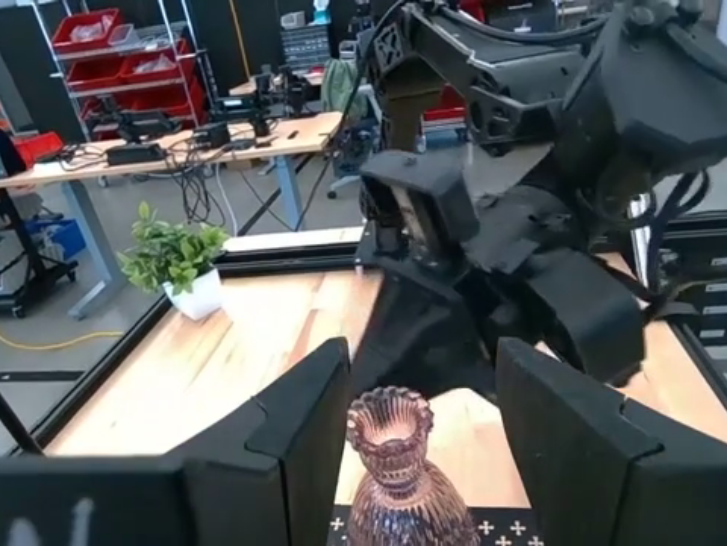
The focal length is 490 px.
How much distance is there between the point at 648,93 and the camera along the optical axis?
21.2cm

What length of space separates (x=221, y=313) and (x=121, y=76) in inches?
188.06

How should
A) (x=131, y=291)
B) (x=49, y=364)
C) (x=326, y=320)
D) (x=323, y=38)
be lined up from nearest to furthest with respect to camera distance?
(x=326, y=320)
(x=49, y=364)
(x=131, y=291)
(x=323, y=38)

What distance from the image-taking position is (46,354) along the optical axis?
243.2 cm

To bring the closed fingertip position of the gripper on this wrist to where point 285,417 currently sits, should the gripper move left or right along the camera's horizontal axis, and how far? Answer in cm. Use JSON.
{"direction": "left", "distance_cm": 2.5}

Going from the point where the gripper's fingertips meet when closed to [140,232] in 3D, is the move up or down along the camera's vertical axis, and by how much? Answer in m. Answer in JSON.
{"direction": "up", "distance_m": 0.079}

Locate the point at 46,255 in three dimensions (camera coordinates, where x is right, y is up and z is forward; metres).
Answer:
(-1.961, 0.107, 3.085)

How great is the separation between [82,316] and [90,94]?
2.995 metres

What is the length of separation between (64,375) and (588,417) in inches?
103.30

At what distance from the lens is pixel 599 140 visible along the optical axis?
22.6cm

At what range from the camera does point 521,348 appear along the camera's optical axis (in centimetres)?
9.9

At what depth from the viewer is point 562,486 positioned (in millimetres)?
75

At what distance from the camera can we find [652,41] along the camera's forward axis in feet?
0.724

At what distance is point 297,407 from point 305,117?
8.730ft

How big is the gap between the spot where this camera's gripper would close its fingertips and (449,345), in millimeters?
152

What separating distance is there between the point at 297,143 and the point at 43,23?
402.3 centimetres

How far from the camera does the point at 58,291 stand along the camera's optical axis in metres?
3.025

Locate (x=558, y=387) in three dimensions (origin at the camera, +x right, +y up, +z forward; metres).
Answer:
(0.032, -0.019, 0.078)

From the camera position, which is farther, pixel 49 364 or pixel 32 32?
pixel 32 32

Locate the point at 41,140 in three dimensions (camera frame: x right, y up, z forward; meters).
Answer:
(-1.636, 0.674, 2.541)

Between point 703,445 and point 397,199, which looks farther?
point 397,199

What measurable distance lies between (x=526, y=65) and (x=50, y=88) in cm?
575.4

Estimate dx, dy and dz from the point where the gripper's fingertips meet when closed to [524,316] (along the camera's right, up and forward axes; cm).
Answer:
(6.7, -0.2, 13.4)

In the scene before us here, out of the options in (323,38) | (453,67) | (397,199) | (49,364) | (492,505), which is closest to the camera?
(397,199)

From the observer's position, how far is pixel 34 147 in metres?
2.493

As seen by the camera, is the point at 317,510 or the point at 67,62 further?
the point at 67,62

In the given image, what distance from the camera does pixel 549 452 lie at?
3.13 inches
